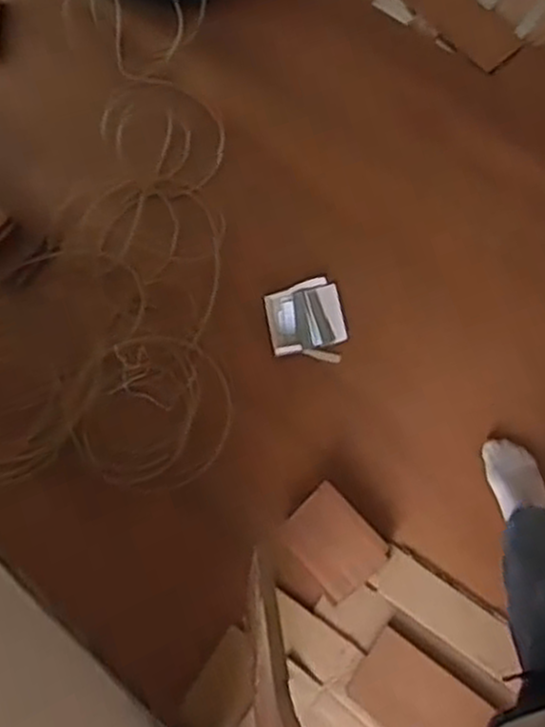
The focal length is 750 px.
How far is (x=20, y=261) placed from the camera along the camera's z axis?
1.665 metres

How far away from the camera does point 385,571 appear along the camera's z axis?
1.430 metres

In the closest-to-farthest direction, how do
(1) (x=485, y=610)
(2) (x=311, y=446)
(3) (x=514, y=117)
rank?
1. (1) (x=485, y=610)
2. (2) (x=311, y=446)
3. (3) (x=514, y=117)

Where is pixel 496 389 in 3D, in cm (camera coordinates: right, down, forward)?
(45.1, 5.0, 150.3)

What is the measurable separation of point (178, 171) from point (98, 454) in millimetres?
604

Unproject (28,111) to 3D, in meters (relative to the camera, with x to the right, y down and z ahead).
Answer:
(-0.573, -0.597, 1.783)

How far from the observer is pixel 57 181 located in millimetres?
1723

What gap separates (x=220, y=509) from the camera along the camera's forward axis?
5.166 ft

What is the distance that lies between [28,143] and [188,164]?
0.398m

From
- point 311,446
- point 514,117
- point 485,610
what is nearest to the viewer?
point 485,610

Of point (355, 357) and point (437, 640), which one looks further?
point (355, 357)

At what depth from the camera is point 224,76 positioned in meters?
1.687

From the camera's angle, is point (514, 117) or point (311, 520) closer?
point (311, 520)

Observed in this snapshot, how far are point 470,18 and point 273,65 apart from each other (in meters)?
0.523

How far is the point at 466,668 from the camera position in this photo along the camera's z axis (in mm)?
1366

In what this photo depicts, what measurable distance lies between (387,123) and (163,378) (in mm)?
727

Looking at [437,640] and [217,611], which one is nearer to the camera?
[437,640]

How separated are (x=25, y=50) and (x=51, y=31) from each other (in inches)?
3.38

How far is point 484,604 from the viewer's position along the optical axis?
138.7 centimetres

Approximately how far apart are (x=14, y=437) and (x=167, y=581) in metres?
0.410

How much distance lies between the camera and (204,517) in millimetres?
1580

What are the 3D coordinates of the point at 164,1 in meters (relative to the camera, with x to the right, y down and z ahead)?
(-0.267, -0.872, 1.740)

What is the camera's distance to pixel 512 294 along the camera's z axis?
1.531 m
